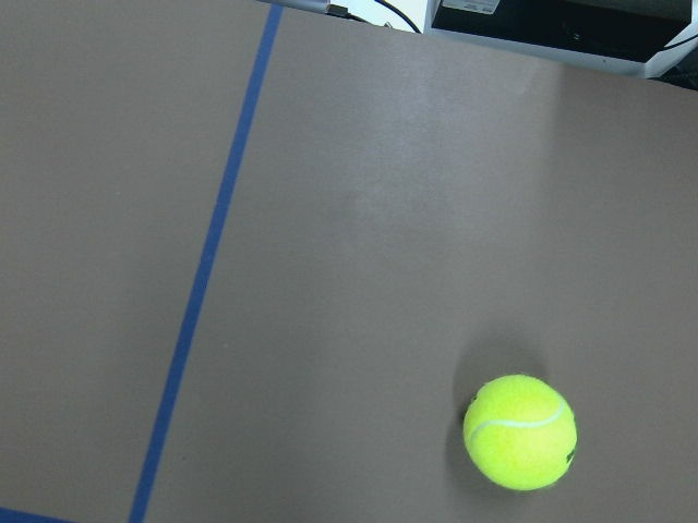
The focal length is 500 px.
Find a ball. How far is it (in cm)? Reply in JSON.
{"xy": [519, 430], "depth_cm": 29.3}
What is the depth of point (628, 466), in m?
0.355
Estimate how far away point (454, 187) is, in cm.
38.2
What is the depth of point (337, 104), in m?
0.388
